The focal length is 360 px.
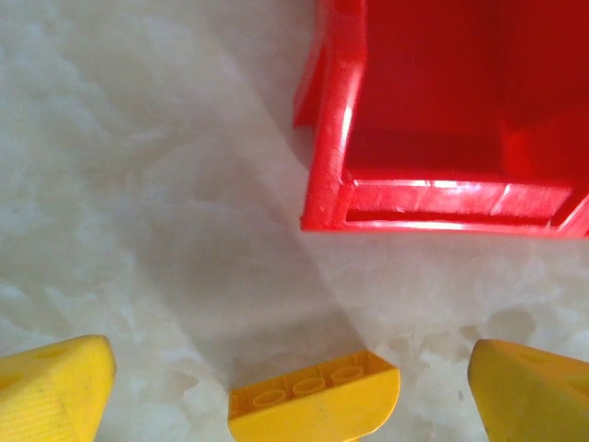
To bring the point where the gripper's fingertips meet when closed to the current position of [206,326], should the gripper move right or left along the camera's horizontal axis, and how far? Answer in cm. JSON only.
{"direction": "left", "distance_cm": 3.6}

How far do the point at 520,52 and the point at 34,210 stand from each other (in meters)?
0.232

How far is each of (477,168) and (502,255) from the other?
0.146ft

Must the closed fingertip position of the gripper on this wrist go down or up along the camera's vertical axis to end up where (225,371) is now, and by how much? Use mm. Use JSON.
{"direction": "down", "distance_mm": 29}

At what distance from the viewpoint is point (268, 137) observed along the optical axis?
170mm

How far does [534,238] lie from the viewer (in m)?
0.182

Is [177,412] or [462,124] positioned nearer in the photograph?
[177,412]

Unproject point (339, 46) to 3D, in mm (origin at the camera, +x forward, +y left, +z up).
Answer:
(94, -13, 47)

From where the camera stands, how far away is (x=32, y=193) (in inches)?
5.99

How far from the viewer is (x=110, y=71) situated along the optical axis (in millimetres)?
163

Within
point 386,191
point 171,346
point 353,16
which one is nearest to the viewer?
point 353,16

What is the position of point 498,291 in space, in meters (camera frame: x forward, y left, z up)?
(0.175, -0.103, -0.033)

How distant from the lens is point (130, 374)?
14.8 cm

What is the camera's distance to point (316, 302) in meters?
0.163

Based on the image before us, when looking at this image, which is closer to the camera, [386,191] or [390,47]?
[386,191]

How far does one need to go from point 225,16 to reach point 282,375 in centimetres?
17.0

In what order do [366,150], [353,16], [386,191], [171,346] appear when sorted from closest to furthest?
[353,16] < [386,191] < [171,346] < [366,150]

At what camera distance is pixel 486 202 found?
139mm

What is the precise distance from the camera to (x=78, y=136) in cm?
15.8

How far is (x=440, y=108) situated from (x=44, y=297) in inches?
7.90

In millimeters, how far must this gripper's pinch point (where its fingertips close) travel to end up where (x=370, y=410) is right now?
55

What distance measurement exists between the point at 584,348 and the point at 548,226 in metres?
0.079

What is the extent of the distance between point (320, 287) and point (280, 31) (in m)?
0.126

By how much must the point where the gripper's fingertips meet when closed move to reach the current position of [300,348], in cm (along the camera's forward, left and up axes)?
(6.5, -0.4, -2.0)

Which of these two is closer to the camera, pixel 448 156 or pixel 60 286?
pixel 60 286

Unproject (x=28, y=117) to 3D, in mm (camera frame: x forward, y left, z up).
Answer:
(156, 113, 46)

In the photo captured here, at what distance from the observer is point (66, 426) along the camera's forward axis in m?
0.076
